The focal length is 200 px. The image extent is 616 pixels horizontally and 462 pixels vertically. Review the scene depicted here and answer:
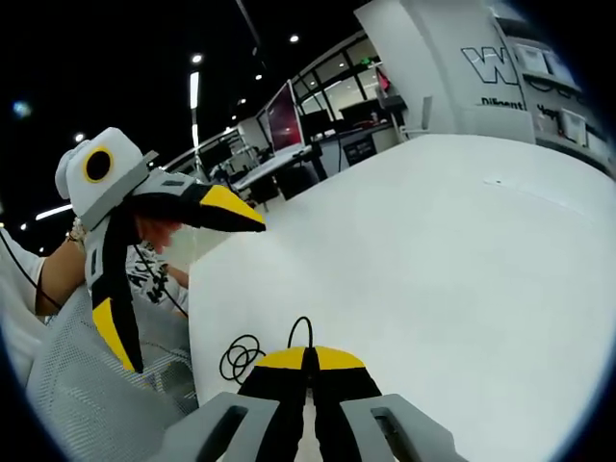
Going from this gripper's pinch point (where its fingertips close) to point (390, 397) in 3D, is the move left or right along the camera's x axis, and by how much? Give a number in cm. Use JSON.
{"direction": "right", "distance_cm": 2.3}

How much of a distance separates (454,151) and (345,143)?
1.440 metres

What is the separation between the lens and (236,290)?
11.71 inches

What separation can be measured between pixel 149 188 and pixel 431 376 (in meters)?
0.269

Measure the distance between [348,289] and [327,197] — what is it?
299 millimetres

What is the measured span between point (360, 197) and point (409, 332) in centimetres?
31.3

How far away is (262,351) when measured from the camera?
187 mm

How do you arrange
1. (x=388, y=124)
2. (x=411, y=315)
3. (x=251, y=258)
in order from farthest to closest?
(x=388, y=124) > (x=251, y=258) > (x=411, y=315)

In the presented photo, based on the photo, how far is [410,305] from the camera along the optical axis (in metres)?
0.170

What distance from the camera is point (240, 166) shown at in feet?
11.539

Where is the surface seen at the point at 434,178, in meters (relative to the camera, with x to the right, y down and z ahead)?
(0.263, -0.142, 0.359)

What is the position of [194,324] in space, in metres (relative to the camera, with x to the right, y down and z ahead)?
(-0.178, 0.122, 0.260)

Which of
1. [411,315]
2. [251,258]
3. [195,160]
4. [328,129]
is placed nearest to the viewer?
[411,315]

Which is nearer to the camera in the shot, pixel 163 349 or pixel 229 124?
pixel 163 349

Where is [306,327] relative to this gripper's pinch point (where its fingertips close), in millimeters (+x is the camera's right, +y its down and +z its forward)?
(-8, 22, 71)

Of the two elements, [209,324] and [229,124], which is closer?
[209,324]

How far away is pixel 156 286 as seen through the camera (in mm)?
577

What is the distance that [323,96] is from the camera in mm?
2917

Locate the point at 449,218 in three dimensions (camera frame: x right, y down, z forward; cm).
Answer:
(20.2, -4.0, 24.4)

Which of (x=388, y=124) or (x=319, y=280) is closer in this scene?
(x=319, y=280)

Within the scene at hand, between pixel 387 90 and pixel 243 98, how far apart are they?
10.062ft

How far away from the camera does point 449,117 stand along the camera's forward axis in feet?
3.986

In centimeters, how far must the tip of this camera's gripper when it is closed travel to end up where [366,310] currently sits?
8.0

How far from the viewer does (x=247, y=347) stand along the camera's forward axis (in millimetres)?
197

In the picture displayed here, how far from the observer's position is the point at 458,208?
25.2 cm

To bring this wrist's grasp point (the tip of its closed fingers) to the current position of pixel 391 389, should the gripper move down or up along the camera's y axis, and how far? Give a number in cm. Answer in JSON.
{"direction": "down", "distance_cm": 4.5}

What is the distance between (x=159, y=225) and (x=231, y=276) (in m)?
0.193
